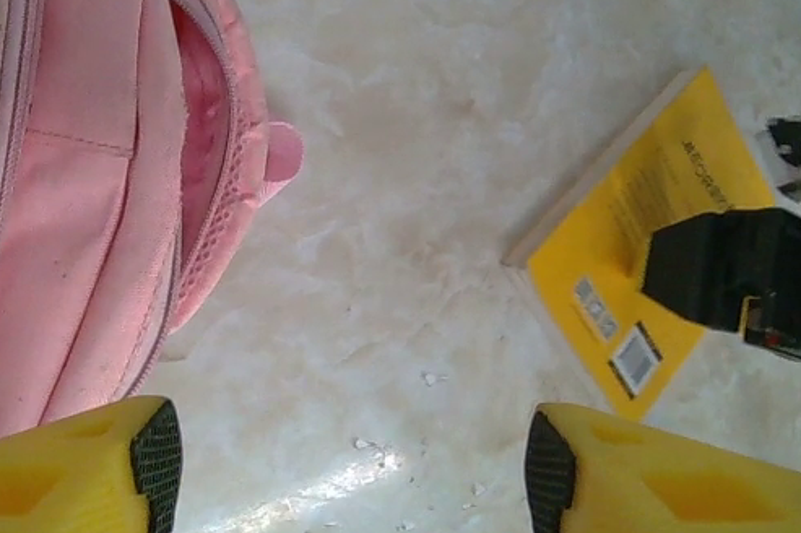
With the backpack located at (64,151) as the reference, the printed yellow cover located at (681,161) lies to the right in the picture.
the depth move for the printed yellow cover located at (681,161) to reach the backpack located at (64,151), relative to the camera, is closer
